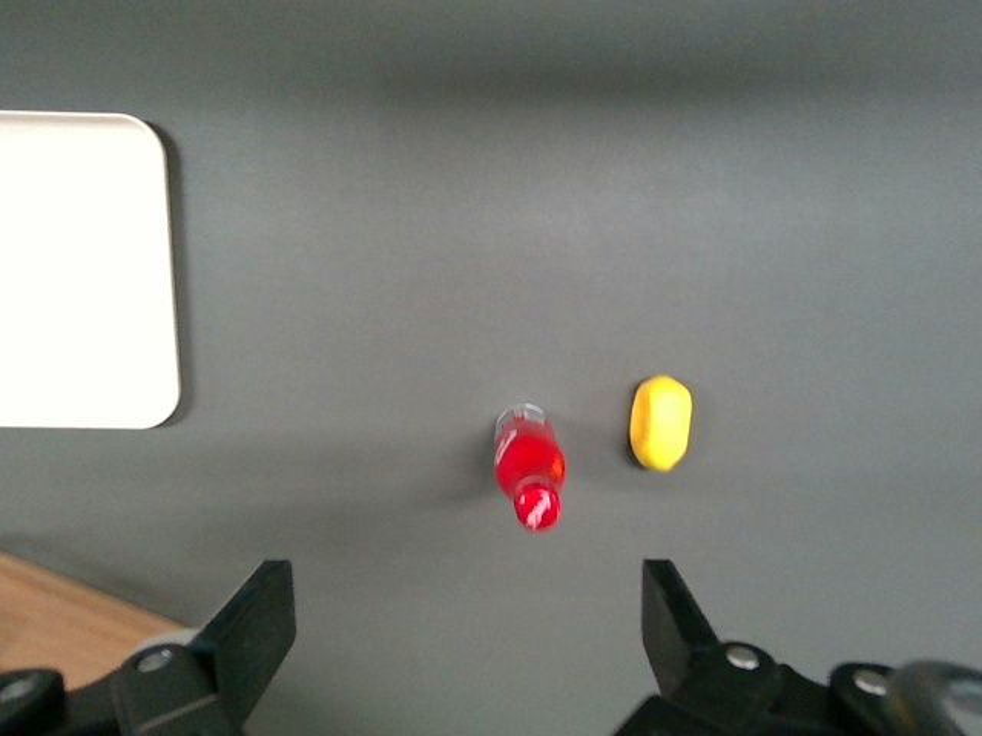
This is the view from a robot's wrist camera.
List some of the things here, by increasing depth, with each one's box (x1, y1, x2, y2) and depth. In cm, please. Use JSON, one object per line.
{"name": "red bottle", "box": [494, 403, 566, 531], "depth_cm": 39.1}
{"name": "yellow object", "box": [629, 376, 692, 472], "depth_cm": 51.3}
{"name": "white tray", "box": [0, 112, 180, 429], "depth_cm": 51.9}

